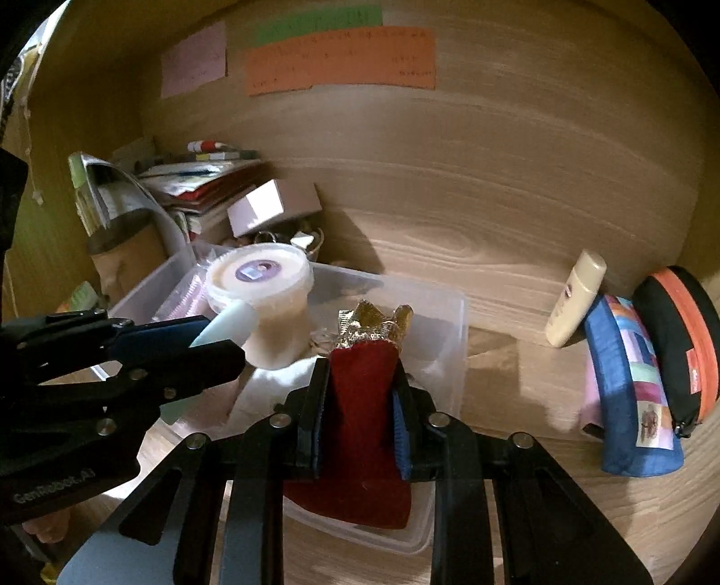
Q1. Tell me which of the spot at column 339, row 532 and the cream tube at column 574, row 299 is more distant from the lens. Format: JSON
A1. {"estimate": "cream tube at column 574, row 299"}

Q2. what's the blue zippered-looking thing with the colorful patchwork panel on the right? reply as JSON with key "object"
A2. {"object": "pouch"}

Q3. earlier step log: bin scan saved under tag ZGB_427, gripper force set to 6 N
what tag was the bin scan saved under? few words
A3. tag ZGB_427

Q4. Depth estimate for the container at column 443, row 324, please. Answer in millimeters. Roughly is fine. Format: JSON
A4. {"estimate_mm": 197}

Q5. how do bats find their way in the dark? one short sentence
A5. Most bats use echolocation, listening for echoes of their own calls.

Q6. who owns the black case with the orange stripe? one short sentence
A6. Can't tell who owns it from the photo.

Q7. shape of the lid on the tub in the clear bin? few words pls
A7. round, like a disc

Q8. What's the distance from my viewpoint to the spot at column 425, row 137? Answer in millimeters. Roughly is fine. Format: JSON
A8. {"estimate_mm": 222}

